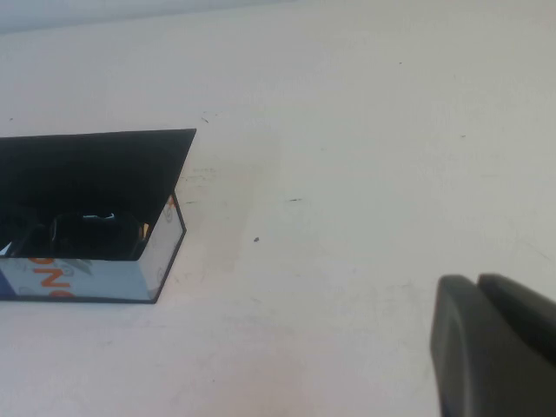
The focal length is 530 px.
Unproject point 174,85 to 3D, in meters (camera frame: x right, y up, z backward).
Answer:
(-0.109, 0.143, -0.564)

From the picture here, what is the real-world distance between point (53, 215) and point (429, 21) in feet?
1.50

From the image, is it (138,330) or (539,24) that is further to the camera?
(539,24)

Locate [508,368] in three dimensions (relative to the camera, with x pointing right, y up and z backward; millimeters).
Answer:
(32, -21, -73)

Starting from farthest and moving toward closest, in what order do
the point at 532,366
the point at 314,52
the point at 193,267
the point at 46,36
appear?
1. the point at 46,36
2. the point at 314,52
3. the point at 193,267
4. the point at 532,366

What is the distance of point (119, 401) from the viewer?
286 millimetres

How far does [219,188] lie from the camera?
42.0 centimetres

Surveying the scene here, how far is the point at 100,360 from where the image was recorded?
1.012 ft

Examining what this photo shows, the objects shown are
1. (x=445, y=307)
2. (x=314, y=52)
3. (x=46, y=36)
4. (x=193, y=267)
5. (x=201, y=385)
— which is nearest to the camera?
(x=445, y=307)

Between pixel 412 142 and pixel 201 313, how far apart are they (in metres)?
0.22

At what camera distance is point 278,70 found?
21.95 inches

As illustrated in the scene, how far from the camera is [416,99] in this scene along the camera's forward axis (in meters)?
0.47

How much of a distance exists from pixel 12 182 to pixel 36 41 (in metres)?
0.43

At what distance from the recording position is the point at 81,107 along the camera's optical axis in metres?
0.56

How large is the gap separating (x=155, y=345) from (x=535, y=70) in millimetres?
406

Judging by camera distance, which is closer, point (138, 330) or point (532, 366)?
point (532, 366)

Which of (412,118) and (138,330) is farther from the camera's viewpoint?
(412,118)

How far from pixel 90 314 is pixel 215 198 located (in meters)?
0.13

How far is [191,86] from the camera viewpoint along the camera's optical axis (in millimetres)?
558

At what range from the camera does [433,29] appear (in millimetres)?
576

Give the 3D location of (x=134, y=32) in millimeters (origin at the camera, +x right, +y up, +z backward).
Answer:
(-187, 246, -698)

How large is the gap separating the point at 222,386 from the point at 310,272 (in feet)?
0.30

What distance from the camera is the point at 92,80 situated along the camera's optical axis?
601mm
